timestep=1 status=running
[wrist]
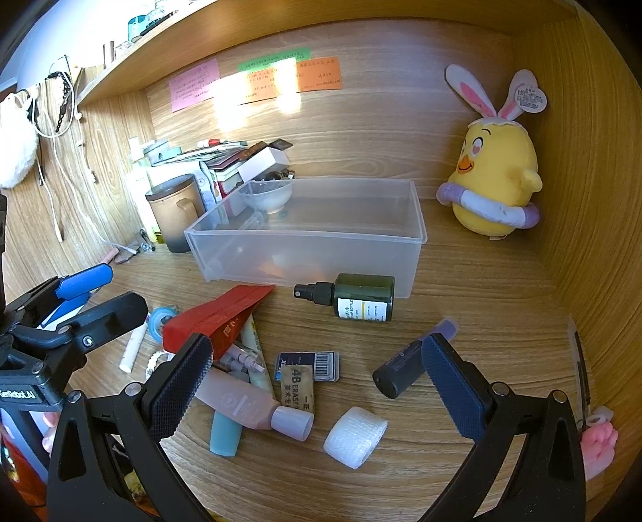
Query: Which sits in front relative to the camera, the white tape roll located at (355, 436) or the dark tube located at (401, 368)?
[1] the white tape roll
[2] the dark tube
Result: 1
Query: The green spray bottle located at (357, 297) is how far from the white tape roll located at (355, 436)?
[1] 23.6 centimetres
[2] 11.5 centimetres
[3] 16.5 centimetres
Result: 2
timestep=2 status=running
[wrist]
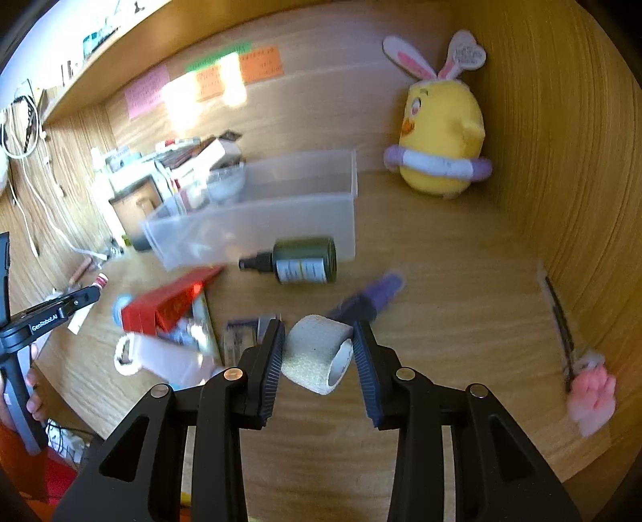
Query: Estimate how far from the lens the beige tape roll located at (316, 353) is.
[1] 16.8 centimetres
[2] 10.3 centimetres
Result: 2
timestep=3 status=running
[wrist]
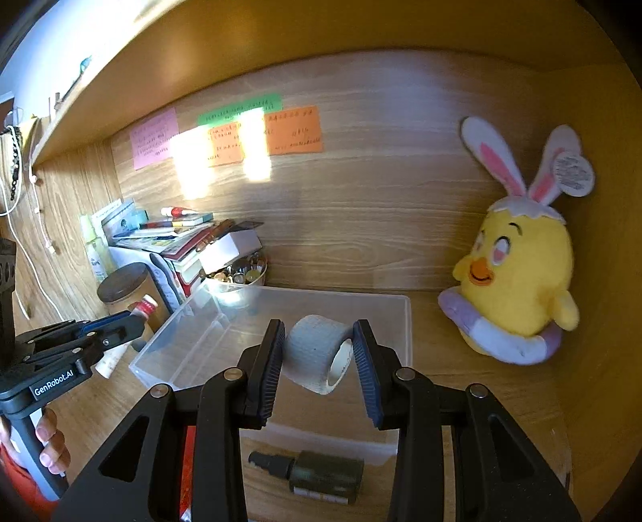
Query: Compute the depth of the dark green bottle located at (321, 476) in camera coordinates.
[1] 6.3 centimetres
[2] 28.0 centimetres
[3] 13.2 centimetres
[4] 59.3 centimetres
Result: 3
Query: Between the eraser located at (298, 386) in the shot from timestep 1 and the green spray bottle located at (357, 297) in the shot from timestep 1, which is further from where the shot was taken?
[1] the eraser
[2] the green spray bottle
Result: 2
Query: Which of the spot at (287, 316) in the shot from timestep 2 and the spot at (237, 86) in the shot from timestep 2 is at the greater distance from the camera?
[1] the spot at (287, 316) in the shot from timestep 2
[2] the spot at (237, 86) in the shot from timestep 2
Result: 2
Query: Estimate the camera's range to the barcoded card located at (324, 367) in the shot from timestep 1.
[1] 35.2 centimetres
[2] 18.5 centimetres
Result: 2
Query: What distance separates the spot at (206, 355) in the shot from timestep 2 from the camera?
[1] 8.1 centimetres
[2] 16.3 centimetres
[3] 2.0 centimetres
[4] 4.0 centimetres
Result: 2
